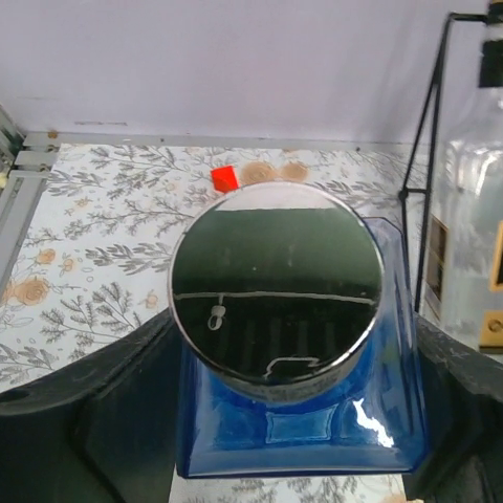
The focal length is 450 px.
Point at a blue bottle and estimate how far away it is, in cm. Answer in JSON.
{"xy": [304, 408], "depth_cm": 10.5}
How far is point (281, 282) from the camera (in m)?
0.089
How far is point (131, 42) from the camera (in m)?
0.436
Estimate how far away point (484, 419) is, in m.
0.077
